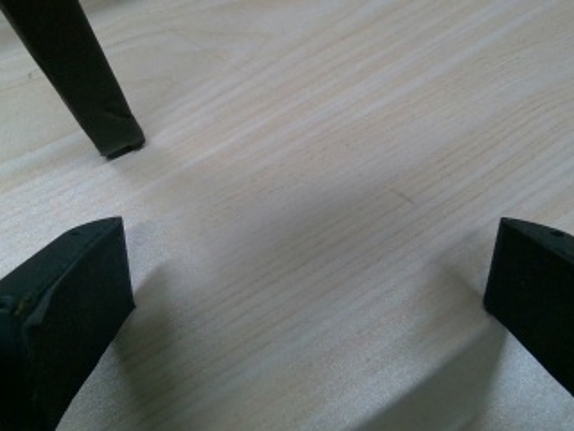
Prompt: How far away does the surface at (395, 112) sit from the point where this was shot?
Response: 127 millimetres

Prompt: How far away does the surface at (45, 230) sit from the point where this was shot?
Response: 100 millimetres

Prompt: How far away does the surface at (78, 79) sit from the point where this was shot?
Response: 84 millimetres

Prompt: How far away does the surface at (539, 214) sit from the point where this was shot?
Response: 111 millimetres

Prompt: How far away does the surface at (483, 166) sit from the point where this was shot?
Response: 118 millimetres

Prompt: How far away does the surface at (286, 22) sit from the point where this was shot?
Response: 144 millimetres

